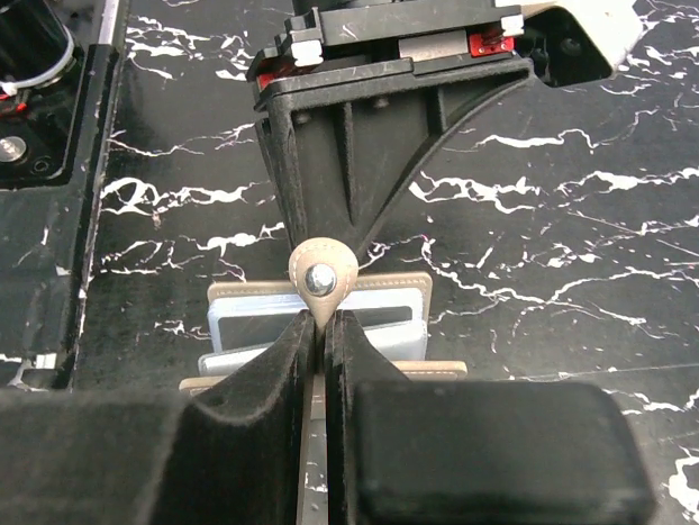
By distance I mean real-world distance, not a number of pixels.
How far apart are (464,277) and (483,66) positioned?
0.134 meters

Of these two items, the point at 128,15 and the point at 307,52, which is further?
the point at 128,15

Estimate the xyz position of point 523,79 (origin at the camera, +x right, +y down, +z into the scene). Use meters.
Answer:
(0.066, -0.069, 0.167)

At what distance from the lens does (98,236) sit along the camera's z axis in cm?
26.7

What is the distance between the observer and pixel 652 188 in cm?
30.0

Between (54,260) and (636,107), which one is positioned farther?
(636,107)

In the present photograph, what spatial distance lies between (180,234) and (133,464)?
0.846 ft

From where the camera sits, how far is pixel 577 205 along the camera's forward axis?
291 millimetres

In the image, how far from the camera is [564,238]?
280 millimetres

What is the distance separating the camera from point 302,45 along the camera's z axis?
0.134m

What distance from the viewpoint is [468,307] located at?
25.9 centimetres

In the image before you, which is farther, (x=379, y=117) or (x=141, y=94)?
(x=141, y=94)

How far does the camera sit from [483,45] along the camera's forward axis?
16.3 centimetres

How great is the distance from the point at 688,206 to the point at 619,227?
55mm

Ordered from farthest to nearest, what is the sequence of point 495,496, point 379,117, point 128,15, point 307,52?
point 128,15 → point 379,117 → point 307,52 → point 495,496

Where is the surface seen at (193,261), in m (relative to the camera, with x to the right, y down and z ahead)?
(-0.093, -0.001, 0.263)

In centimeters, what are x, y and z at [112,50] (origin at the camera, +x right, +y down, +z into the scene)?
(-17.7, -15.9, 32.9)

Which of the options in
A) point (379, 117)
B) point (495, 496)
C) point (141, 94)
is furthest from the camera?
point (141, 94)

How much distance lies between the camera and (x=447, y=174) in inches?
11.67

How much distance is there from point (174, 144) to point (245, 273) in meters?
0.109

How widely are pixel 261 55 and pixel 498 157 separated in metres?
0.204

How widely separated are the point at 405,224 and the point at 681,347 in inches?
6.93

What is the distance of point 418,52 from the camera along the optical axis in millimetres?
154
